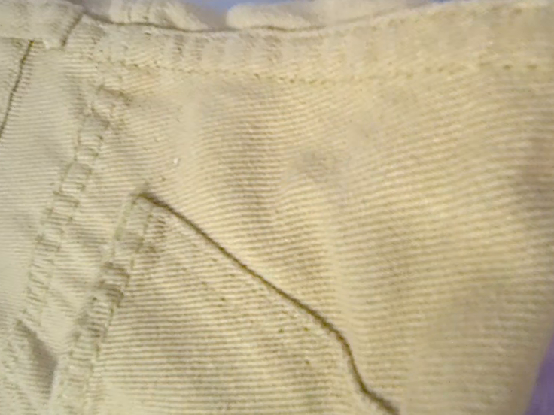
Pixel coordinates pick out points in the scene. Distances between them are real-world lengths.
Euclidean distance the point at column 289, row 306 to the point at column 73, row 255 = 3 in
the khaki pants @ column 258, row 293 range from camera = 5 in
the point at column 370, row 386 depth estimate = 4 in
line length the point at column 370, row 386 to the point at column 66, row 272 = 4 in
range to the point at column 234, row 400 = 5 in
camera depth of the point at column 66, row 272 = 7 in
camera range to the point at column 289, row 306 = 5 in
